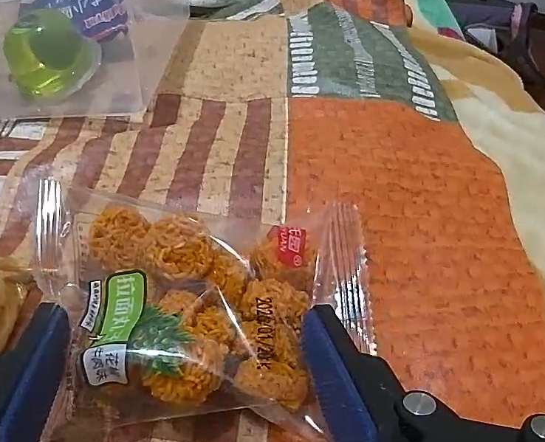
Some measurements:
Q: Using depth, how far is the point at (x=371, y=57) from the point at (x=221, y=238)? (Unit: m)
A: 0.172 m
Q: Find a patchwork quilt and give the pixel.
A: (x=380, y=171)
Q: Need depth of the point at (x=173, y=184) from the camera. (Unit: m)
A: 0.180 m
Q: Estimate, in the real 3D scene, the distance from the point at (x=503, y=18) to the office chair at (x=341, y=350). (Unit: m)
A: No office chair in view, so I can't say.
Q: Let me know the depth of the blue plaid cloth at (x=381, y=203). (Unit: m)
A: I don't see a blue plaid cloth.
